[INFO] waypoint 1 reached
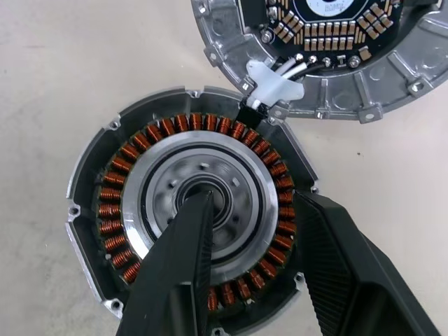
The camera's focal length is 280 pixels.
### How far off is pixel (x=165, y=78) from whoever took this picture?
About 14.2 cm.

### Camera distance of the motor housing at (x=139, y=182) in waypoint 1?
About 10.0 cm.

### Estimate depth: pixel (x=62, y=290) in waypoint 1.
About 10.6 cm.

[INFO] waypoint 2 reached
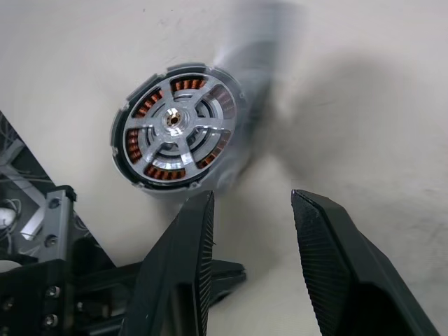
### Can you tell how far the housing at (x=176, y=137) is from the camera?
About 15.6 cm.

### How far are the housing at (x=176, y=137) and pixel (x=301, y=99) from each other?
About 8.7 cm.

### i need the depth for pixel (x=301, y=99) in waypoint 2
About 18.2 cm.

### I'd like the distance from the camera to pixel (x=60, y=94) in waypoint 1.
About 12.9 cm.

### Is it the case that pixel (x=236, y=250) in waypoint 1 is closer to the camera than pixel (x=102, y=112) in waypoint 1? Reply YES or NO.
YES.

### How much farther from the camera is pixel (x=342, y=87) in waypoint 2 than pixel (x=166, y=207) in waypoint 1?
7.9 cm.

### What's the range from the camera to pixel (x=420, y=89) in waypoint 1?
About 8.8 cm.

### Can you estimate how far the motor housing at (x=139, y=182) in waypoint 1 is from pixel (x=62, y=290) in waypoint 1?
About 5.4 cm.

